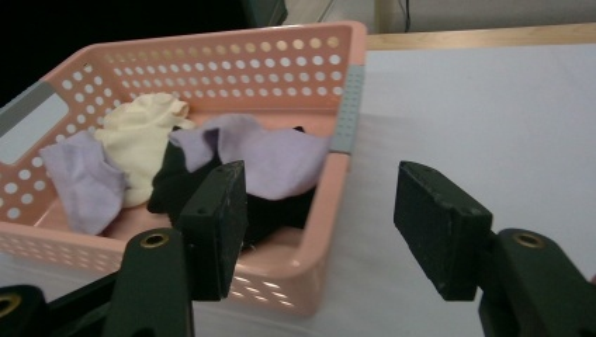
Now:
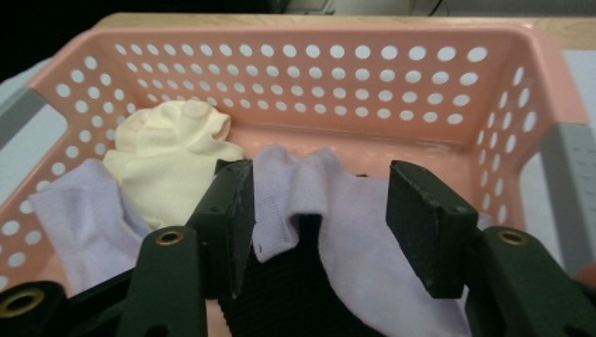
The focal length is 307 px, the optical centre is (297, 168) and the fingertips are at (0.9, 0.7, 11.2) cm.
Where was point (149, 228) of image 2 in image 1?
[124, 173]
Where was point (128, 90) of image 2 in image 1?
[114, 89]
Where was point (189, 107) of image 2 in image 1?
[157, 97]
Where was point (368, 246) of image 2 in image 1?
[261, 160]
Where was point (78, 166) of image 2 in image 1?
[74, 134]
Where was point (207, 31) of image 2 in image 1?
[168, 40]
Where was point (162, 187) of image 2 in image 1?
[135, 149]
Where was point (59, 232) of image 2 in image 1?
[59, 172]
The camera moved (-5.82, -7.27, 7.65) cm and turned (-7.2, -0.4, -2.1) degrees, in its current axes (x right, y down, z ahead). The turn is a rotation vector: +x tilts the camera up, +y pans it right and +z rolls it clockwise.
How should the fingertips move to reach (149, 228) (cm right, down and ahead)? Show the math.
In image 1: (124, 173)
Lens distortion: small
Without the rotation = (124, 173) rotated by (7.2, 0.4, 2.1) degrees = (126, 128)
Parallax in y = 128 - 228 = -100 px
Pixels from centre = 128 - 168 = -40 px
Depth = (focal length * move down - pixels from centre * move ahead) / parallax = (307 * (-7.27) - (-40) * 7.65) / (-100) = (-2231.89 - (-306)) / (-100) = -1925.89 / (-100) = 19.3 cm
Right of the camera = (x - centre x) * depth / focal length = (149 - 297) * 19.3 / 307 = -9.3 cm
Down from the camera = (y - centre y) * depth / focal length = (228 - 168) * 19.3 / 307 = 3.8 cm
From the fingertips = (right, down, depth) - fingertips = (-9.3, 3.8, 19.3) - (0.9, 0.7, 11.2) = (-10.2, 3.1, 8.1) cm
Between the fingers? no
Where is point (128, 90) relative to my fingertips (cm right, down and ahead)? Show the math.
In image 1: (114, 89)
Lens distortion: small
Without the rotation = (114, 89) rotated by (7.2, 0.4, 2.1) degrees = (113, 40)
Parallax in y = 40 - 90 = -50 px
Pixels from centre = 40 - 168 = -128 px
Depth = (focal length * move down - pixels from centre * move ahead) / parallax = (307 * (-7.27) - (-128) * 7.65) / (-50) = (-2231.89 - (-979.2)) / (-50) = -1252.69 / (-50) = 25.1 cm
Right of the camera = (x - centre x) * depth / focal length = (128 - 297) * 25.1 / 307 = -13.8 cm
Down from the camera = (y - centre y) * depth / focal length = (90 - 168) * 25.1 / 307 = -6.4 cm
From the fingertips = (right, down, depth) - fingertips = (-13.8, -6.4, 25.1) - (0.9, 0.7, 11.2) = (-14.7, -7.1, 13.9) cm
Between the fingers? no
